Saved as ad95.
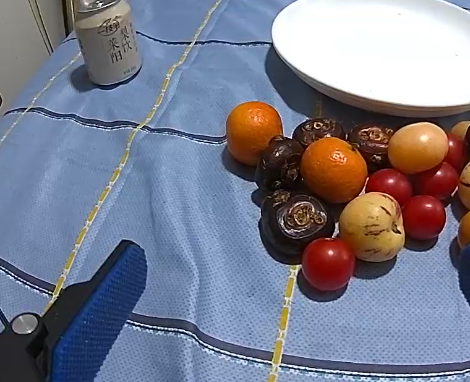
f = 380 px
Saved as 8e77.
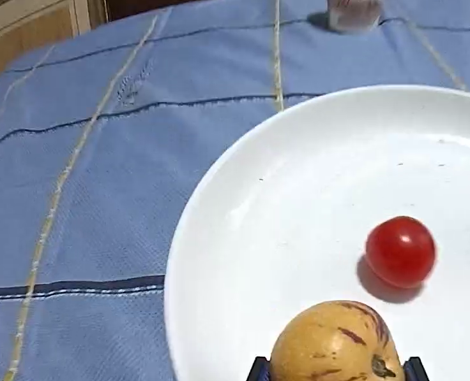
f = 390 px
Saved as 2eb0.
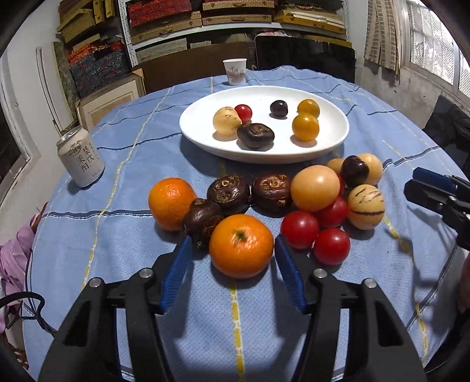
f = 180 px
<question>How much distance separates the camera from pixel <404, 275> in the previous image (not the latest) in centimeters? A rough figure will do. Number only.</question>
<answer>14</answer>
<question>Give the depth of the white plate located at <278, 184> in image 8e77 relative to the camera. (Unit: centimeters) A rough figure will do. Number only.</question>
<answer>20</answer>
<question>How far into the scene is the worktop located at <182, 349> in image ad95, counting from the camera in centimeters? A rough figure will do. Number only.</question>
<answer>19</answer>
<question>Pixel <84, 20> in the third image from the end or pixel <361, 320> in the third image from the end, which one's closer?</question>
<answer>pixel <361, 320> in the third image from the end</answer>
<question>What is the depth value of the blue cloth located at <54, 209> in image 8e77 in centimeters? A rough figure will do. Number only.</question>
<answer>25</answer>
